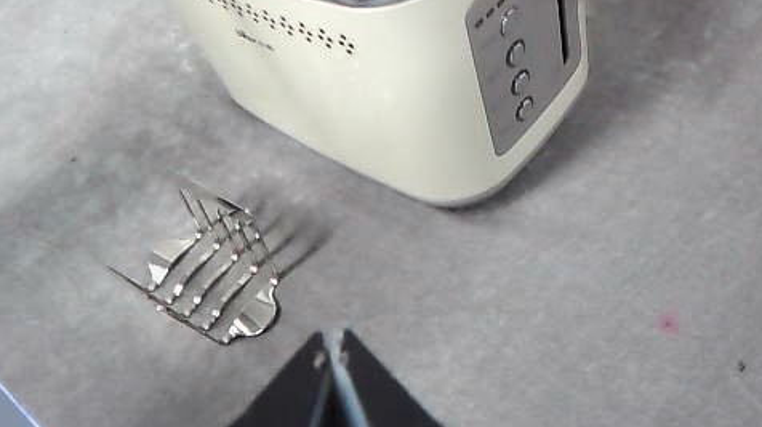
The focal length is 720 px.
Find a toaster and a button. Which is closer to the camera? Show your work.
Toaster: at (413, 45), depth ≈ 32.3 cm
Button: at (517, 51), depth ≈ 35.9 cm
Compare the depths: 32.3 < 35.9
Closer to the camera: toaster
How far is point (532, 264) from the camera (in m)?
0.405
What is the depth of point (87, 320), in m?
0.485
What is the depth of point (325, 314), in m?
0.430
